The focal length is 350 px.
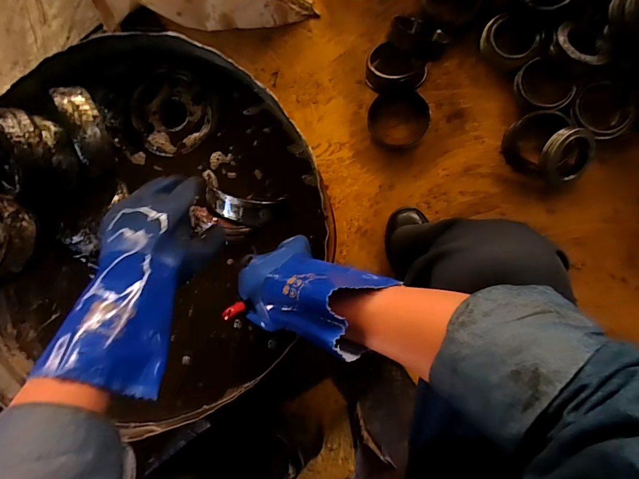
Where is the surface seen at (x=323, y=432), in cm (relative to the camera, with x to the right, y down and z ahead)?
(0.9, 39.8, 71.7)

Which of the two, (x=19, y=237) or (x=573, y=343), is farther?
(x=19, y=237)

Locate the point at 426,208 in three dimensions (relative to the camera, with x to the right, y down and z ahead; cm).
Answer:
(22.2, -6.4, 72.4)

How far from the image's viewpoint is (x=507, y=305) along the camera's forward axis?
246mm

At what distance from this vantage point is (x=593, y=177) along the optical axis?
639 millimetres

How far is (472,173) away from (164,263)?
605 millimetres

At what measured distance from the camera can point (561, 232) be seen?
26.52 inches

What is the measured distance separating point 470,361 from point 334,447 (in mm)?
604

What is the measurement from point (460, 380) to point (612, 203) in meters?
0.607

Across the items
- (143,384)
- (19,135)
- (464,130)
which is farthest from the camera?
(464,130)

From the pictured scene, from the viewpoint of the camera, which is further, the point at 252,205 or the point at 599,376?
the point at 252,205

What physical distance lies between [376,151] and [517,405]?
1.981ft

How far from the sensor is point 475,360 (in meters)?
0.233

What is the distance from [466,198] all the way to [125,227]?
2.012 ft

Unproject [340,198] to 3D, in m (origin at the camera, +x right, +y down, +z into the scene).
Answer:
(0.046, -0.089, 0.752)

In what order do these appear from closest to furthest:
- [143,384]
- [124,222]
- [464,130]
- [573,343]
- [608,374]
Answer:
1. [608,374]
2. [573,343]
3. [143,384]
4. [124,222]
5. [464,130]

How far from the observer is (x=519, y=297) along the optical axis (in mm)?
248

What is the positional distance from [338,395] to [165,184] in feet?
1.816

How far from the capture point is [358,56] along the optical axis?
2.476ft

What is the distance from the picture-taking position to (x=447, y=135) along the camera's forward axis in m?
0.721

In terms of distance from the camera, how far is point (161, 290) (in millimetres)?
330

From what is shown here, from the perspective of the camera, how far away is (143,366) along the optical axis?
30.4 centimetres

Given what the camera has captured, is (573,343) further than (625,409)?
Yes
